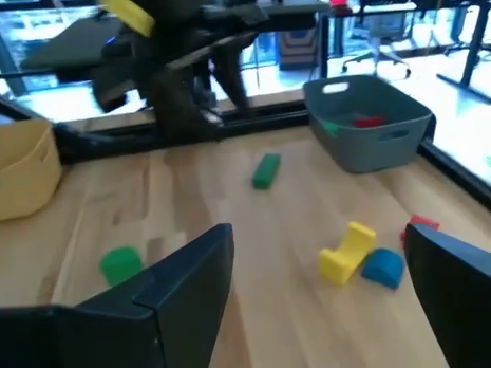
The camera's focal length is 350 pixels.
Q1. A tool is carried from the yellow block at (341, 260) straight over to the small green cube at (120, 262). Does it head left or right in the picture?
A1. Left

Q2. If I tell someone standing where the camera is to look right of the blue block at (383, 262) to find the small green cube at (120, 262), is that correct advice?
A2. No

Q3. Because of the yellow block at (341, 260), which side of the frame is the risky lane, right or left?
A3. Right

Q4. If the centre marker had to be moved to sit on the blue block at (383, 262), should the marker go right or left?
A4. Right

